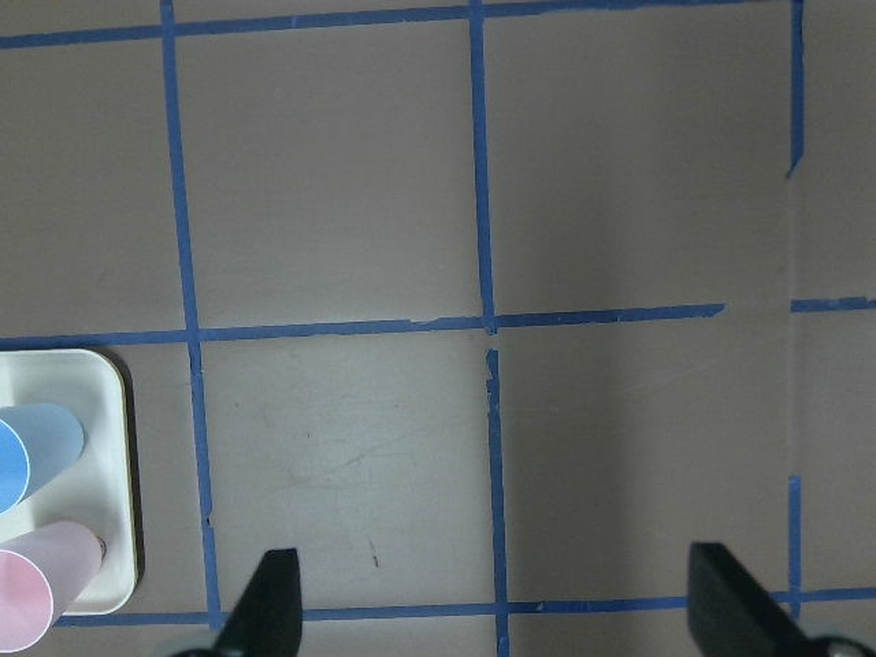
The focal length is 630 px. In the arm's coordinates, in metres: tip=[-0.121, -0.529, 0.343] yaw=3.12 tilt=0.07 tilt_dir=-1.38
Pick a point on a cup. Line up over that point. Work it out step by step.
Cup: at (41, 434)
Where the gripper would land: (467, 383)
Gap right in the image ≈ -0.314 m
Gap up in the image ≈ -0.026 m
Image right, in the arm's axes = (cos(yaw), sin(yaw)) = (cos(3.12), sin(3.12)) = (-1.000, 0.022)
Image up, in the arm's axes = (-sin(yaw), cos(yaw)) = (-0.022, -1.000)
Move = gap right × image right + gap up × image up = -0.314 × (-1.000, 0.022) + (-0.026) × (-0.022, -1.000) = (0.315, 0.019) m
New position = tip + move = (-0.121, -0.529) + (0.315, 0.019) = (0.194, -0.510) m
Length of the move = √(0.315² + 0.019²) = 0.316 m
Lined up already (within 0.02 m)? 0.316 ≥ 0.02, so no
